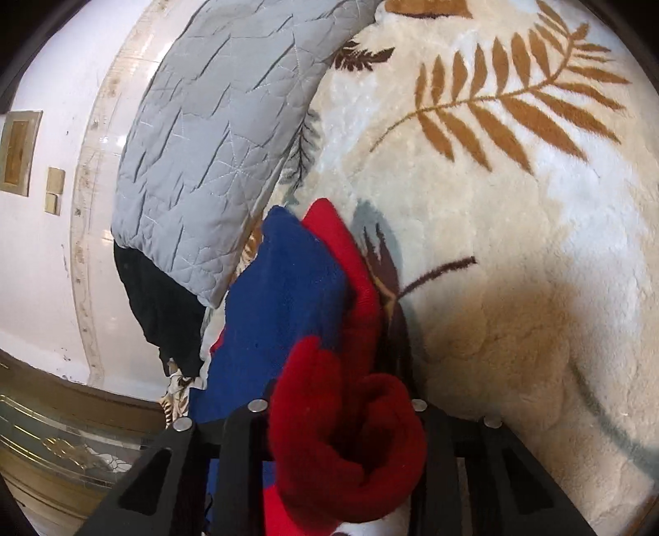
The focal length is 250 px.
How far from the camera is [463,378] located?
0.081 meters

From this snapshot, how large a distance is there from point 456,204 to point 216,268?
0.300 metres

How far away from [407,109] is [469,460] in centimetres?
18.7

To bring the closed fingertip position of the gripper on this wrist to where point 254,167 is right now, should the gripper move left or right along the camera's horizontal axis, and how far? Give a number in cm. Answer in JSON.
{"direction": "left", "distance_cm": 9.4}

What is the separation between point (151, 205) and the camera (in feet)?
0.990

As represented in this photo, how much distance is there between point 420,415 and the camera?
76 mm

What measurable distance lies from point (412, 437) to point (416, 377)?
0.128 feet

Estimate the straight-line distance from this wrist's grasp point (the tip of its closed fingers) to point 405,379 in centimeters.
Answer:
3.9

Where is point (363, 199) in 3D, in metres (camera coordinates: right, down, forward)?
(0.018, -0.056, 0.148)

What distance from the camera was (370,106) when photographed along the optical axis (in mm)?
158

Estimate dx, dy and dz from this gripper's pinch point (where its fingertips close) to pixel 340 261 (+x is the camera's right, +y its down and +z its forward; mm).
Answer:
(2, -52, 7)

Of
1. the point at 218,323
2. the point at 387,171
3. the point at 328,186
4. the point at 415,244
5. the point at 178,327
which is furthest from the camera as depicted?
the point at 178,327

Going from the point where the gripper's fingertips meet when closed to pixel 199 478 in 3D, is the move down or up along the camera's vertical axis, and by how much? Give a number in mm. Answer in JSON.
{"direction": "down", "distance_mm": 22}

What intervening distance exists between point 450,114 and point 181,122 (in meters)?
0.348

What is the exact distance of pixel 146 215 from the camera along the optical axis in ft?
1.021

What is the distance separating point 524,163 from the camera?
2.74 inches

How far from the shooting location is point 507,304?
72 millimetres

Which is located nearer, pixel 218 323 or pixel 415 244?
pixel 415 244

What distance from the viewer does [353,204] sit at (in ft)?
0.510

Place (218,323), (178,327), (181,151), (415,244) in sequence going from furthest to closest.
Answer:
(178,327) > (218,323) > (181,151) > (415,244)

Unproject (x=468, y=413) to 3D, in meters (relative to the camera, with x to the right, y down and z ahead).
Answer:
(0.050, 0.046, 0.077)

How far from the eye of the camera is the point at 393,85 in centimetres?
14.1

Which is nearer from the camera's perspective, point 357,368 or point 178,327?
point 357,368

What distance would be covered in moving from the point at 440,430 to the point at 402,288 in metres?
0.066

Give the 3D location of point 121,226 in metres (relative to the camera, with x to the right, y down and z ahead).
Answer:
(-0.394, -0.119, 0.334)

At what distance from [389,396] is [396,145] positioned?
0.444ft

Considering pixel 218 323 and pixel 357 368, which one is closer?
pixel 357 368
